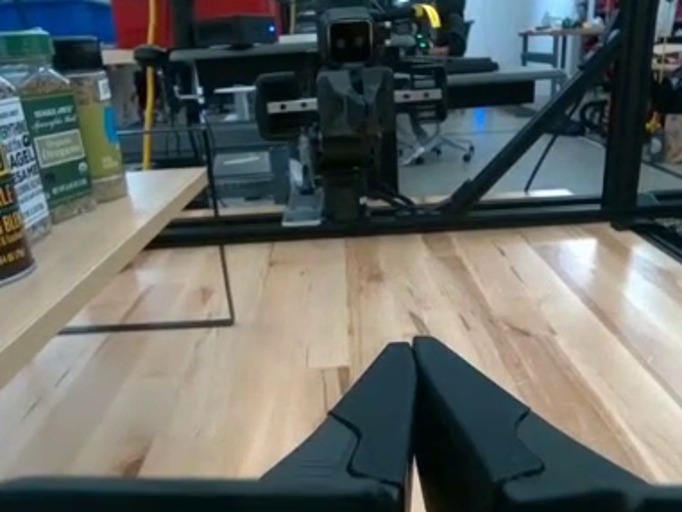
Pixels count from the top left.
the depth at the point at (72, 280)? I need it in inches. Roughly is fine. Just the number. 11
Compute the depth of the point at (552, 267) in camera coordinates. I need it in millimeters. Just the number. 651
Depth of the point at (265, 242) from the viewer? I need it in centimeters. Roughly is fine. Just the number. 82
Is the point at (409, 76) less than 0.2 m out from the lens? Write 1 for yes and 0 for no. 0
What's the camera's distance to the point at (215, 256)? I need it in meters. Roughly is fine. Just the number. 0.77
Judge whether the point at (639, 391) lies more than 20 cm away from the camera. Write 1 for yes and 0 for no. 1
